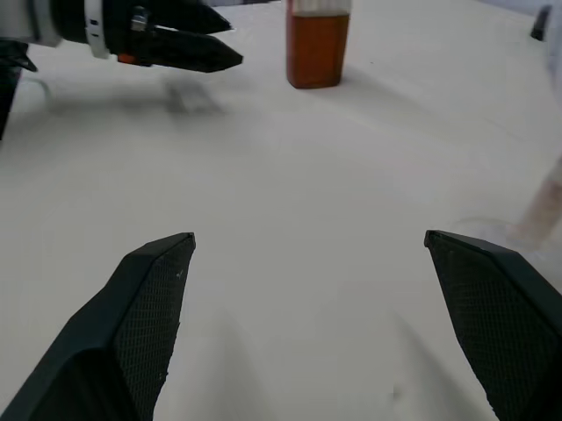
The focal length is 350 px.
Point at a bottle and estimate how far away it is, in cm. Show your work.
Position in the image: (317, 44)
Endpoints: (286, 44), (346, 44)
Apparent size = 346 − 286 = 60 px
Physical size ≈ 6.2 cm
Depth = focal length × physical size / apparent size = 350 × 6.2 / 60 = 36.2 cm
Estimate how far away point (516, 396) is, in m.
0.064
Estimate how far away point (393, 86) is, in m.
0.369
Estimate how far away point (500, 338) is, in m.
0.069
